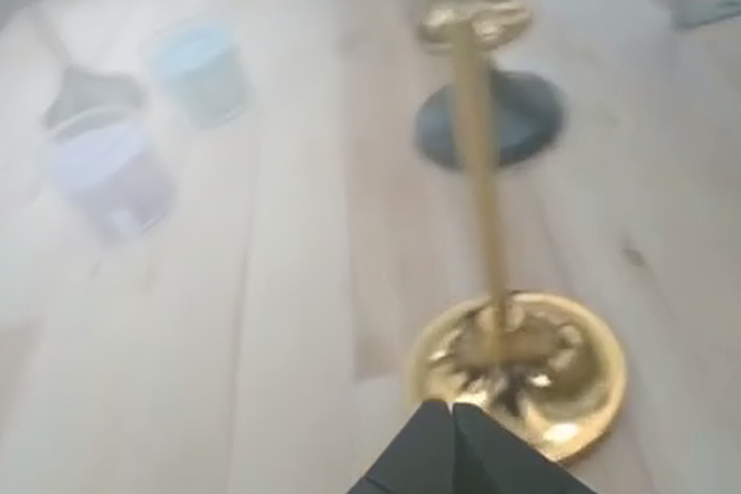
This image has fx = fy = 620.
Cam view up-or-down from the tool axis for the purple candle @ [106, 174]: Up.
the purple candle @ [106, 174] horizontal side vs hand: Left.
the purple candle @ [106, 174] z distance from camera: 10.6 inches.
